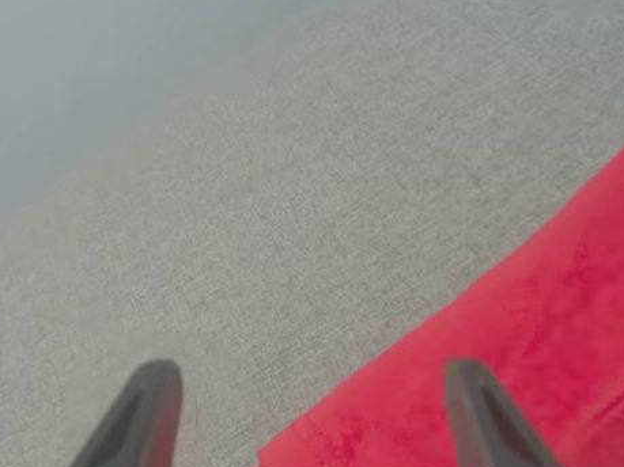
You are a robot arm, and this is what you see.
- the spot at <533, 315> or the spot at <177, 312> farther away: The spot at <177, 312>
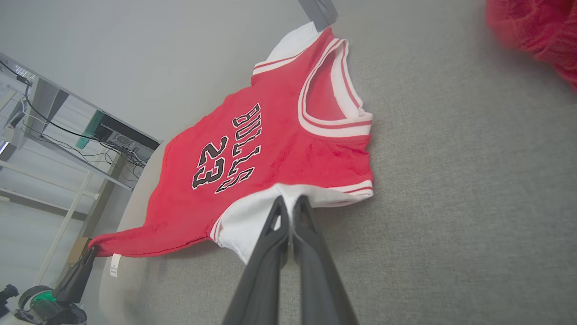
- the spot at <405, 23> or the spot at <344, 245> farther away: The spot at <405, 23>
